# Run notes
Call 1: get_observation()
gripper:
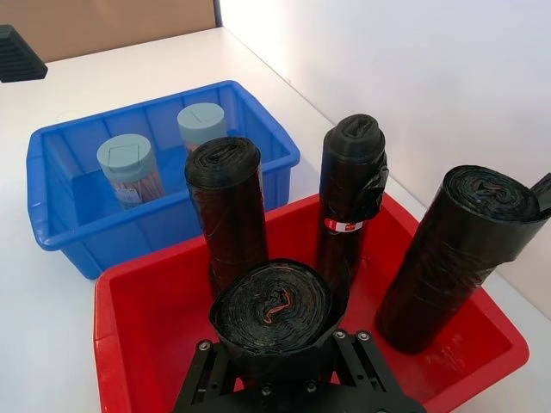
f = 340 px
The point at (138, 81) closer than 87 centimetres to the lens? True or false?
true

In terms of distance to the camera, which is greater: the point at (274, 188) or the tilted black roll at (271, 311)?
the point at (274, 188)

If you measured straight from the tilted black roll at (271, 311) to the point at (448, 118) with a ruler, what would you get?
27.4 centimetres

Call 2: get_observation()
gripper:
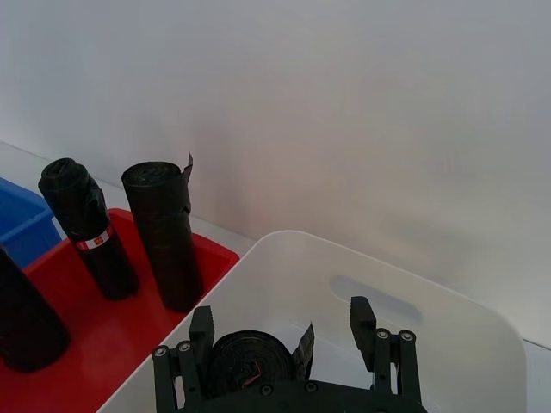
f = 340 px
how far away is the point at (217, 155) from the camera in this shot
39.3 centimetres

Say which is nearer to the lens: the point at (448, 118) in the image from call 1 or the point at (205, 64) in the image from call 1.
the point at (448, 118) in the image from call 1

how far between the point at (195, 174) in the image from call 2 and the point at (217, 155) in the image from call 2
5.4 centimetres

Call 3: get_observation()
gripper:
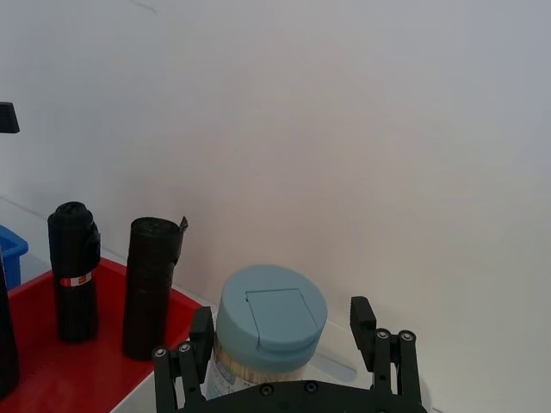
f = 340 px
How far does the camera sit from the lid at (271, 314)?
15.0 centimetres

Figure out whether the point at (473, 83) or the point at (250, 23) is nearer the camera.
the point at (473, 83)

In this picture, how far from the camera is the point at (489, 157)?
30.0 centimetres

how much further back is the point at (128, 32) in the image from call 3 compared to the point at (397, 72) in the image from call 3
9.2 centimetres

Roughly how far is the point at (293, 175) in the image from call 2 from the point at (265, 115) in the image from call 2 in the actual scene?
6.9 centimetres

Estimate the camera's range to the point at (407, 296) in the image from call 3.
37.7 centimetres

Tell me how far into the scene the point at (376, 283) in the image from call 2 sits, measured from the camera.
27.0 centimetres

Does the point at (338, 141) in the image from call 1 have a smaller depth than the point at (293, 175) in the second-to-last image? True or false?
true

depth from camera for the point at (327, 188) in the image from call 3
37.0 centimetres

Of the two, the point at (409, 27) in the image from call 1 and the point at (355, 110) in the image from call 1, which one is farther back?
the point at (355, 110) in the image from call 1

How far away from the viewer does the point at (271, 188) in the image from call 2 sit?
38.2 centimetres

